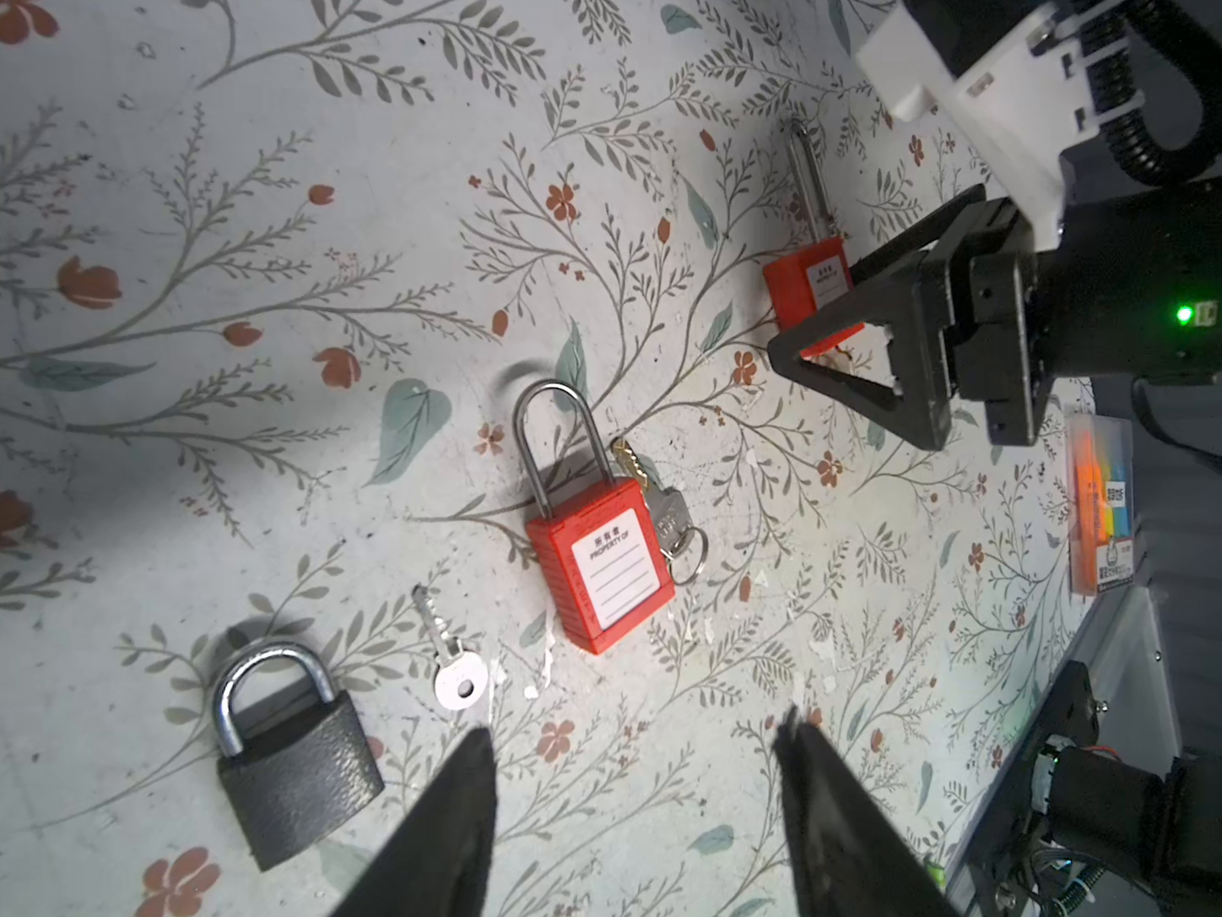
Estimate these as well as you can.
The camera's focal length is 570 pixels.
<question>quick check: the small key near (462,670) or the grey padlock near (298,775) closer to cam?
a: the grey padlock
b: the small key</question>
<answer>a: the grey padlock</answer>
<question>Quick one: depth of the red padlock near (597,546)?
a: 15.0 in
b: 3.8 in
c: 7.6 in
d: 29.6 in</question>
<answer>c: 7.6 in</answer>
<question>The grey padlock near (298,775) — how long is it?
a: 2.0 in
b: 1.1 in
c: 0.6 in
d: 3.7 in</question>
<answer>a: 2.0 in</answer>
